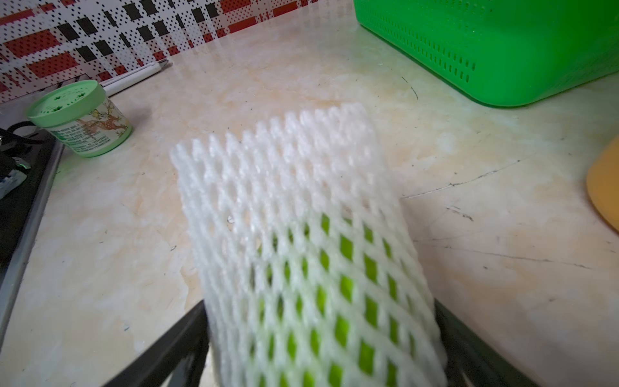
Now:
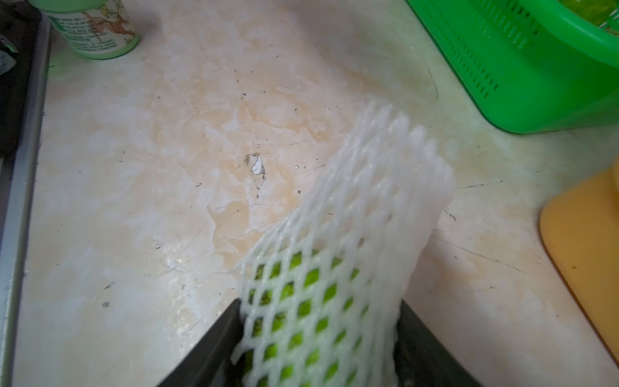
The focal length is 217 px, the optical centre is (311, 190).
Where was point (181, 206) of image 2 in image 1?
[154, 275]
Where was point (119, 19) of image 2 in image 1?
[110, 118]
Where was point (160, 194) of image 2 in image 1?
[134, 267]
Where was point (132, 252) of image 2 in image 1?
[99, 340]
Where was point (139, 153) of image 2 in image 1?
[120, 229]
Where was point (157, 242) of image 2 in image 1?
[126, 322]
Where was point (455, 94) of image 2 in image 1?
[436, 89]
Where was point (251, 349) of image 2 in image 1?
moved
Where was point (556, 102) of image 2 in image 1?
[547, 56]
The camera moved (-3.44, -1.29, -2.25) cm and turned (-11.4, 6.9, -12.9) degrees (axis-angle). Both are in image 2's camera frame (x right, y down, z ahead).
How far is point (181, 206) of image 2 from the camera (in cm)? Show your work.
Match in image 1: (154, 275)
Lens distortion: small
Without the rotation = (154, 275) rotated by (11.4, -6.9, 12.9) degrees = (107, 193)
Shift in x = 107 - 181 = -74 px
Pixels from centre = 107 - 311 = -204 px
Depth = (focal length * move right - pixels from centre * move ahead) / shift = (217 * (-3.44) - (-204) * (-2.25)) / (-74) = (-746.48 - 459) / (-74) = -1205.48 / (-74) = 16.3 cm
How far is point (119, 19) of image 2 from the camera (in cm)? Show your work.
Match in image 1: (110, 118)
Lens distortion: small, but non-square pixels can throw off triangulation
Depth ≈ 21.4 cm
